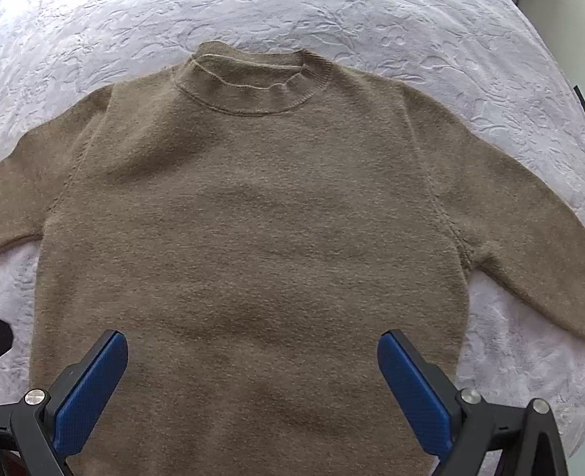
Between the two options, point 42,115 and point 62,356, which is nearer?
point 62,356

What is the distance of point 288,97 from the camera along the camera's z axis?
26.2cm

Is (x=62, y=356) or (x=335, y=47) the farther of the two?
(x=335, y=47)

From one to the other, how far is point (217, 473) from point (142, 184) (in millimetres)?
257

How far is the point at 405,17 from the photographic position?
0.958 ft

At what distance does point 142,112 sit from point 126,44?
14.6 cm

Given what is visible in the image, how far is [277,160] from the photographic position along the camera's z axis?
24.8cm

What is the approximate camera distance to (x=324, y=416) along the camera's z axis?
0.200 metres

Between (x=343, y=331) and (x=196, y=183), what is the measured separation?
0.550ft

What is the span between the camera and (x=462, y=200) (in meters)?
0.244

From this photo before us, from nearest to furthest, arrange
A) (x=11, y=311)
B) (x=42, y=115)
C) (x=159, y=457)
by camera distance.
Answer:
(x=159, y=457), (x=11, y=311), (x=42, y=115)

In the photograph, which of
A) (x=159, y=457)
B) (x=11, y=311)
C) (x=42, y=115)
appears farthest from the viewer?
(x=42, y=115)

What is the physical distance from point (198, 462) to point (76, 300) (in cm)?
17.7

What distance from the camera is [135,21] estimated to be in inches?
11.60

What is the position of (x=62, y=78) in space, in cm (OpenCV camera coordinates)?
(-30.5, -22.8, 27.6)

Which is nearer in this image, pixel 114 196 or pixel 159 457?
pixel 159 457

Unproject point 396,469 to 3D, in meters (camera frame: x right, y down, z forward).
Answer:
(0.098, 0.194, 0.187)

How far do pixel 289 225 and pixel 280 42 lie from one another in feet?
0.695

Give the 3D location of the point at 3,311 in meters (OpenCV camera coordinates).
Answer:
(-0.325, 0.083, 0.211)

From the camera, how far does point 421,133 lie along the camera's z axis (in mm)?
260

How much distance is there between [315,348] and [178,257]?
128 mm

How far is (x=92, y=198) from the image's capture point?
234 millimetres

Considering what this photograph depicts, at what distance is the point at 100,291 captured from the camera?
0.707ft
